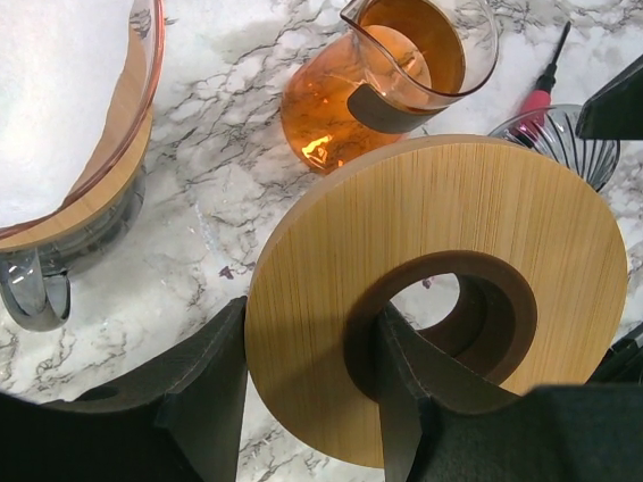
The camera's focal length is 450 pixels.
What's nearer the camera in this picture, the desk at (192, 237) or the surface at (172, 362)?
surface at (172, 362)
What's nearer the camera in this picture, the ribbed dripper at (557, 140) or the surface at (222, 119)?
surface at (222, 119)
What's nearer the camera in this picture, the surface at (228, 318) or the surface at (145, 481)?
surface at (145, 481)
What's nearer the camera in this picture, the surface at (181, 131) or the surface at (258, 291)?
surface at (258, 291)
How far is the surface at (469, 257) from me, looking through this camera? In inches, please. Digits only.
4.9
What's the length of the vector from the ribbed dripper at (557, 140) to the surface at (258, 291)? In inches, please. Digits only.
13.5
